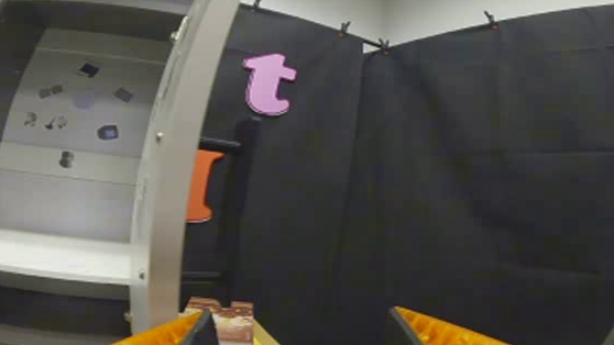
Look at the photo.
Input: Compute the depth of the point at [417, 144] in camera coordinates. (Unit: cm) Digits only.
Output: 111.4
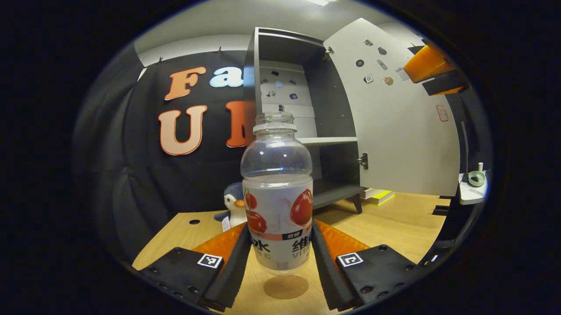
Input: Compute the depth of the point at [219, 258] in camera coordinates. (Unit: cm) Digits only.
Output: 6.4
